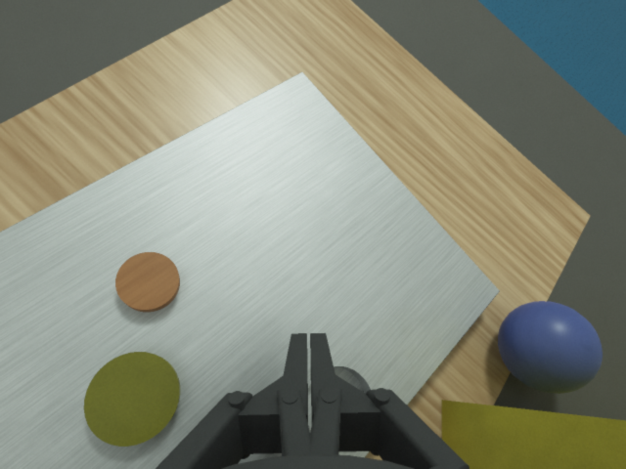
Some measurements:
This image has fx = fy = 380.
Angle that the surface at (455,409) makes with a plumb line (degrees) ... 0
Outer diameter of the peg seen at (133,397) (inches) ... 1.2
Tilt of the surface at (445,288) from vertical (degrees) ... 90
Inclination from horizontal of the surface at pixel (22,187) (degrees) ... 0
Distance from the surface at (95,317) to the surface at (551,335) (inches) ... 7.5
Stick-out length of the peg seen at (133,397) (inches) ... 0.3
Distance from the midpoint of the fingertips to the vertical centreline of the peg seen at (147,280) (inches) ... 2.6
